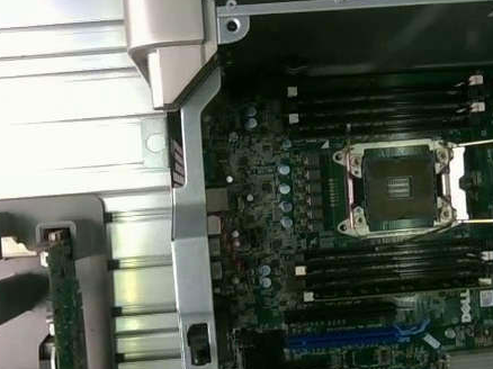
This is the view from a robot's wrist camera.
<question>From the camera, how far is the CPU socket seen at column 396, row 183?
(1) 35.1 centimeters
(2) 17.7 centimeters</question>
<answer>(1)</answer>
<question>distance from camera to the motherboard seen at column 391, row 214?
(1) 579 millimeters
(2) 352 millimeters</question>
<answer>(2)</answer>
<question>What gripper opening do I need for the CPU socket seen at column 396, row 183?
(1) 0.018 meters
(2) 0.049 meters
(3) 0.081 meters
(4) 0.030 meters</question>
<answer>(3)</answer>
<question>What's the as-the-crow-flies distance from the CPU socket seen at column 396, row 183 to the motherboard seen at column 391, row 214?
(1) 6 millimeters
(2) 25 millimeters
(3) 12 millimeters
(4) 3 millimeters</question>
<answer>(2)</answer>
